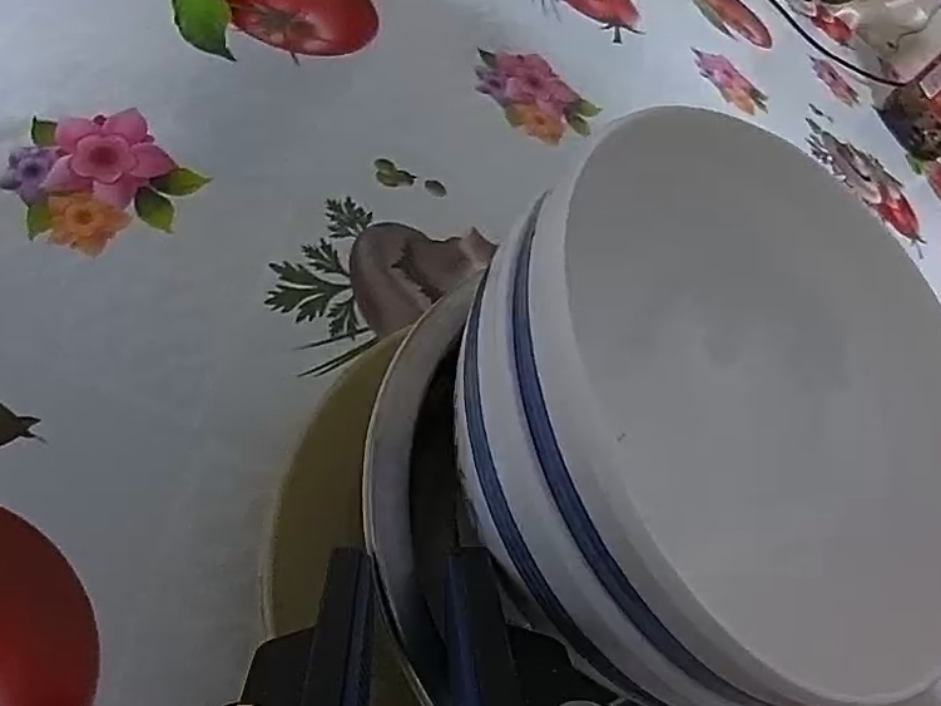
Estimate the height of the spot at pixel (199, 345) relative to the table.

It's 0.0 cm up.

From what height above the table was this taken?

The camera is at 17.7 cm.

